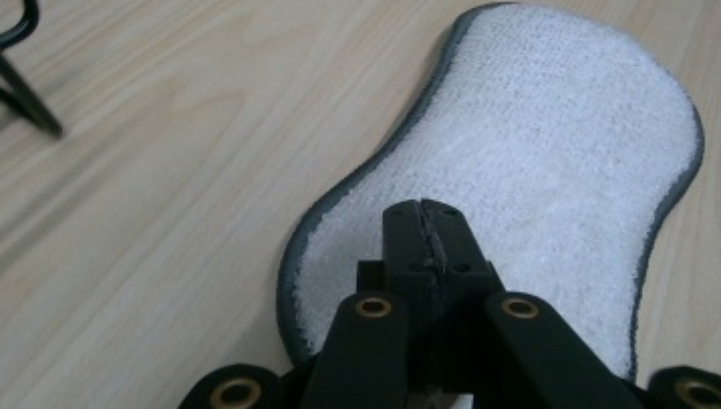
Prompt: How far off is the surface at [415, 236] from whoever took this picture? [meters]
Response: That's 0.091m.

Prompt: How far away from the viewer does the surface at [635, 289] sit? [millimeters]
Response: 123mm.

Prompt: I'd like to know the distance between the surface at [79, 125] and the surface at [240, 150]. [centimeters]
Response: Looks like 5.0cm.

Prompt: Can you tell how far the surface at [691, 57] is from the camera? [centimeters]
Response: The surface at [691, 57] sits about 18.6cm away.

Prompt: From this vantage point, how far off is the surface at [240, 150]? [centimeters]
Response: 14.2cm.

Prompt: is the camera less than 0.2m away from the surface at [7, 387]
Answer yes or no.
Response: yes

